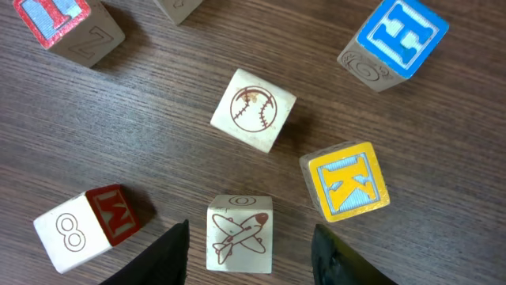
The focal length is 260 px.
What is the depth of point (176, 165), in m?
0.148
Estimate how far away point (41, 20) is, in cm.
12.0
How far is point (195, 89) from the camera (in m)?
0.147
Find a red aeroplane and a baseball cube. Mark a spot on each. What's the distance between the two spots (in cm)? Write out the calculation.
Red aeroplane: pixel (239, 232), depth ≈ 11.5 cm
Baseball cube: pixel (253, 109), depth ≈ 11.5 cm
Offset in the image plane ≈ 5.5 cm
Depth offset = 11.5 - 11.5 = 0.0 cm
Distance = √(offset in the image plane² + depth offset²) = √(5.5² + 0.0²) = 5.5 cm
